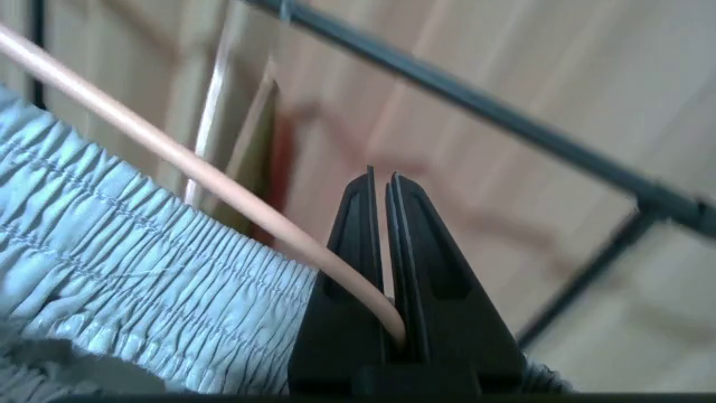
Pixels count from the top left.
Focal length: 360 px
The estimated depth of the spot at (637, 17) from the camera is 404 mm.
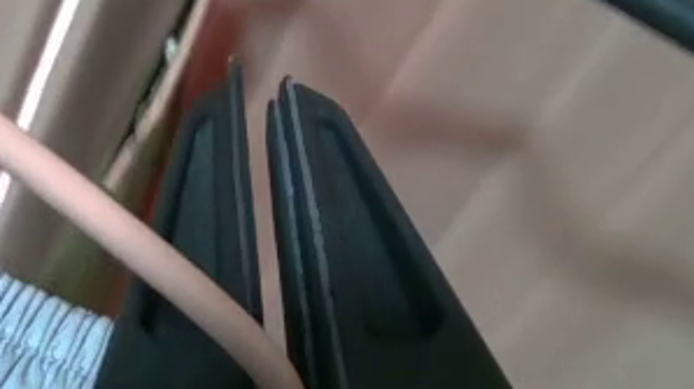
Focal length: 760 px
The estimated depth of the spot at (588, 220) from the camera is 584 mm.
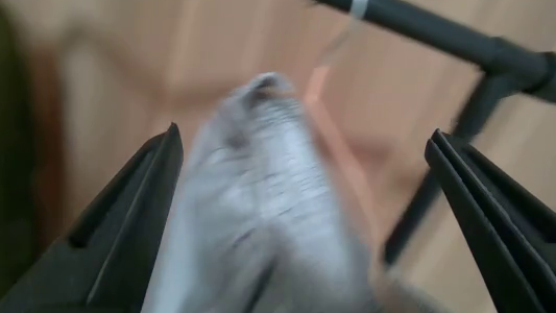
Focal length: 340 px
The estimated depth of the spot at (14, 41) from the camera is 363 mm.
